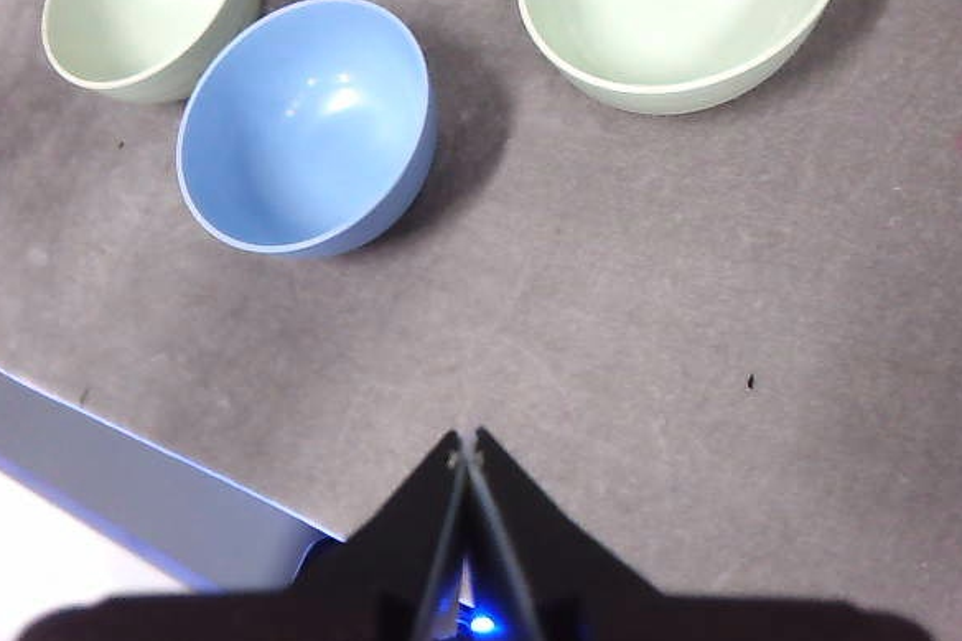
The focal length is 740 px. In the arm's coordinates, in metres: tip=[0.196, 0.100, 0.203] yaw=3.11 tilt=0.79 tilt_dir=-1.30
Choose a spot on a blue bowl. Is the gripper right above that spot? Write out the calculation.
Blue bowl: pixel (303, 126)
Where the gripper would land: (599, 535)
Error right in the picture ≈ -0.151 m
Error up in the picture ≈ 0.220 m
Picture right, in the arm's axes = (cos(yaw), sin(yaw)) = (cos(3.11), sin(3.11)) = (-1.000, 0.032)
Picture up, in the arm's axes = (-sin(yaw), cos(yaw)) = (-0.032, -1.000)
Move = error right × picture right + error up × picture up = -0.151 × (-1.000, 0.032) + 0.220 × (-0.032, -1.000) = (0.144, -0.225) m
Target = tip + move = (0.196, 0.100) + (0.144, -0.225) = (0.340, -0.125) m
Length of the move = √(0.144² + (-0.225)²) = 0.267 m
Lined up (within 0.02 m)? 0.267 ≥ 0.02, so no
